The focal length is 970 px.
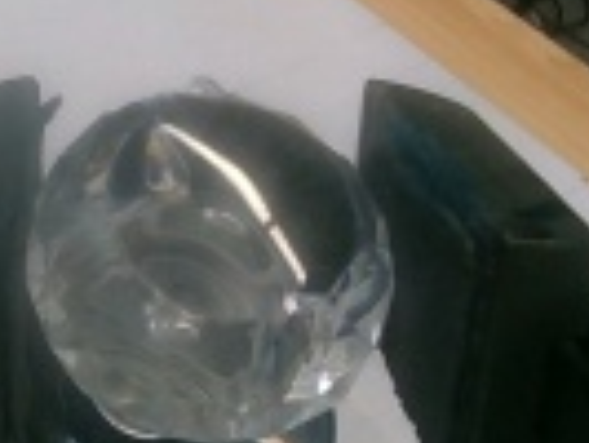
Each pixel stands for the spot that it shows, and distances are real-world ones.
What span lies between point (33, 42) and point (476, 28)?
0.243 meters

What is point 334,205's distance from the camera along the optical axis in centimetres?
8.8

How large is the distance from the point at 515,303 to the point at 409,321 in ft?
0.050

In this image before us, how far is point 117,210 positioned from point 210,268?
0.40 inches

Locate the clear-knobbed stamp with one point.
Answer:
(205, 268)

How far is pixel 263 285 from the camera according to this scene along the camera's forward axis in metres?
0.085

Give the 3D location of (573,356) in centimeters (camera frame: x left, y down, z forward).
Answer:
(-2.1, 1.0, 8.1)

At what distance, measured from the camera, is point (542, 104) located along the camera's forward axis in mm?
502

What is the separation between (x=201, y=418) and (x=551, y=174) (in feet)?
1.232

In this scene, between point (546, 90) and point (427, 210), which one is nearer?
point (427, 210)

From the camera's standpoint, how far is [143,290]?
0.085 meters

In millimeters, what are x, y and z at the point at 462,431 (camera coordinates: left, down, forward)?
(-14, 18, 88)

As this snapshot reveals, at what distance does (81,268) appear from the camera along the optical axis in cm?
8.6

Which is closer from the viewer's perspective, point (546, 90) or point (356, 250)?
point (356, 250)

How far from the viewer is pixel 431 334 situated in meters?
0.091

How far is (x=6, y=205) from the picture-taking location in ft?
0.265

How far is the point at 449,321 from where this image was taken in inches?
3.42
